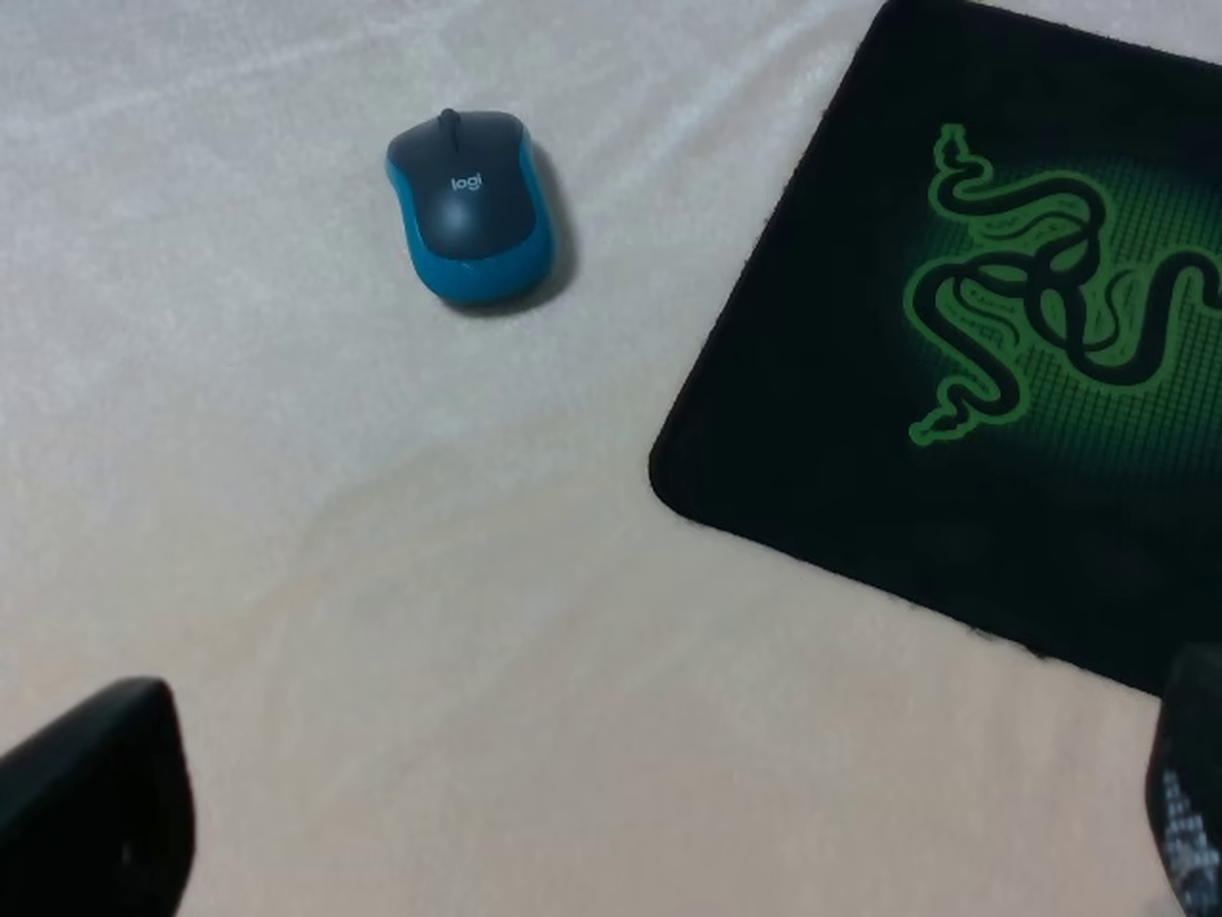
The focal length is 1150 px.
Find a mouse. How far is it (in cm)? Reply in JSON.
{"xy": [474, 207], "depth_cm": 41.3}
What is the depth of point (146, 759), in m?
0.11
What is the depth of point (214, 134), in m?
0.48
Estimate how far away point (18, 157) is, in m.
0.48
